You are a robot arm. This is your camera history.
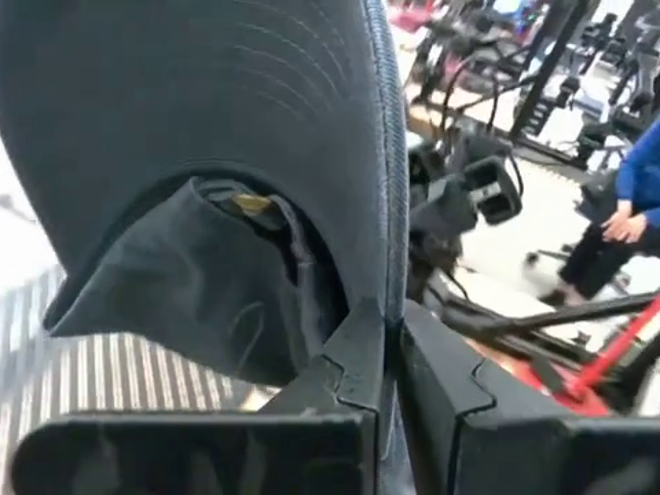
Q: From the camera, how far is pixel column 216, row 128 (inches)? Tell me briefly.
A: Depth: 6.4 inches.
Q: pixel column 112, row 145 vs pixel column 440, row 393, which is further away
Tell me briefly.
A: Pixel column 112, row 145 is the more distant one.
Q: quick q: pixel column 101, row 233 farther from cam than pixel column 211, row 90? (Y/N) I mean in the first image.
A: Y
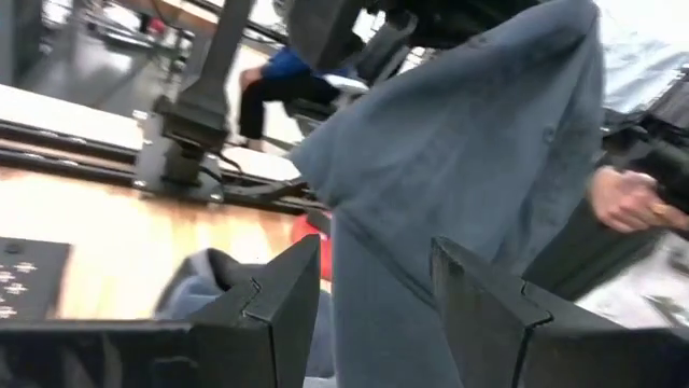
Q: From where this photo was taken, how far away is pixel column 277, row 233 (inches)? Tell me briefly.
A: It's 23.7 inches away.
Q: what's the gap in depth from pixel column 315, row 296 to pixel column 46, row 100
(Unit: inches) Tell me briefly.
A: Pixel column 46, row 100 is farther by 18.3 inches.
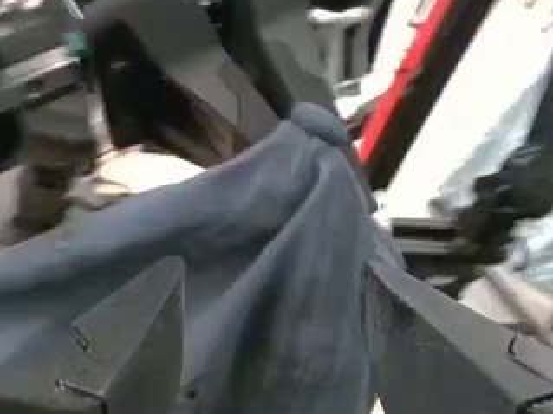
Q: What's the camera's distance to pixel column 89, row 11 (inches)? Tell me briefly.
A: 5.1 inches.
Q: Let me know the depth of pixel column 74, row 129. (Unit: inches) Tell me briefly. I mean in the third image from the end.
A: The camera is 6.5 inches from pixel column 74, row 129.
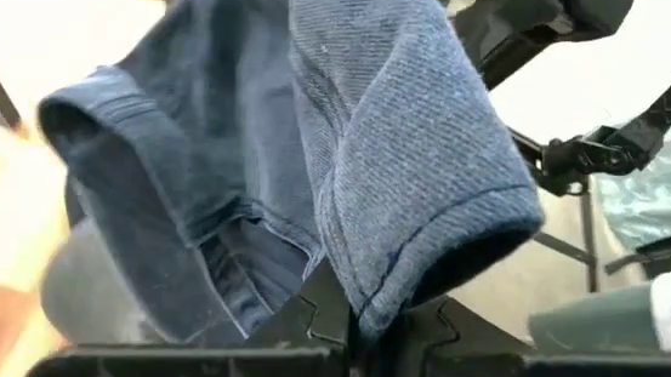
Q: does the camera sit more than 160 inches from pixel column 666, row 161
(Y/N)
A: N
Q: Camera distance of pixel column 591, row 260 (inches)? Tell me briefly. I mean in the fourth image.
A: Depth: 82.7 inches.
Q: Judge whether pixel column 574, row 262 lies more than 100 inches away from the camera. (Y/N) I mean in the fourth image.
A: N
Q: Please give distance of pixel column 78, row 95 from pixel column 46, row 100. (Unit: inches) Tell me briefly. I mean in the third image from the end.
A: Close to 56.2 inches.
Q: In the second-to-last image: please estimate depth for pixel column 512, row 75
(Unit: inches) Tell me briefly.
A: I'd say 102.3 inches.
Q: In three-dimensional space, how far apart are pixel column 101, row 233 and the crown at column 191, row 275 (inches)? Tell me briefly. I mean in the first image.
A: 1.7 inches
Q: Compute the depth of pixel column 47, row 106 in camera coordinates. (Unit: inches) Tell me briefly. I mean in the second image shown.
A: 21.7 inches, roughly.
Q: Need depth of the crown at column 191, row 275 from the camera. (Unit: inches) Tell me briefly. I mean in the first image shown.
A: Around 7.0 inches.
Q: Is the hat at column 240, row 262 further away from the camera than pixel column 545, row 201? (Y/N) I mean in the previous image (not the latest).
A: N
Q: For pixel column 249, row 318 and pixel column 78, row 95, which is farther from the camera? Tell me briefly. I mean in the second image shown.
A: Pixel column 78, row 95 is further away.
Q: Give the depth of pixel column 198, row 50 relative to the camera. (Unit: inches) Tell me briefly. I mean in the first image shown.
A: It's about 5.9 inches away.
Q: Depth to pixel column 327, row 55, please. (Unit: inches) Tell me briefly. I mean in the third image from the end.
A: I'd estimate 5.2 inches.
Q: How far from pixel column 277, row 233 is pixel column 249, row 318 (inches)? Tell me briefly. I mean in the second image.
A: Just about 21.8 inches.
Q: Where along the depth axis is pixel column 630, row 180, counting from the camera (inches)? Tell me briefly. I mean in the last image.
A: Roughly 85.9 inches from the viewpoint.
